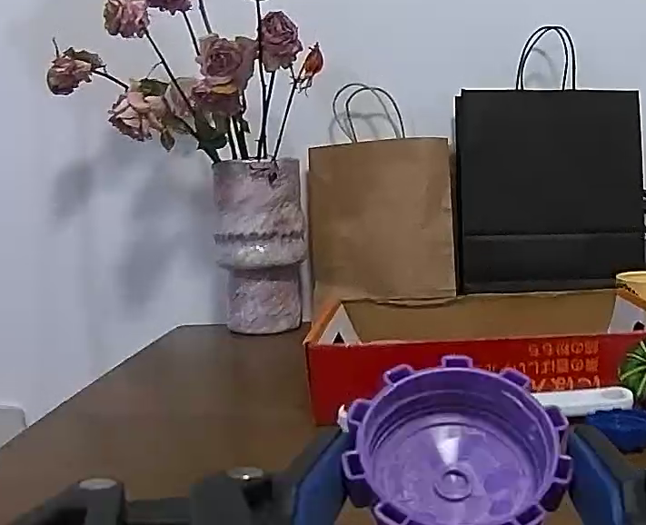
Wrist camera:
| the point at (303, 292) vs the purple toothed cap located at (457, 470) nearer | the purple toothed cap located at (457, 470) |
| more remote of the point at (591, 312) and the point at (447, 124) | the point at (447, 124) |
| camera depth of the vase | 91 centimetres |
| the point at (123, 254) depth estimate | 108 centimetres |
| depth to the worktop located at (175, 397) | 67 centimetres |
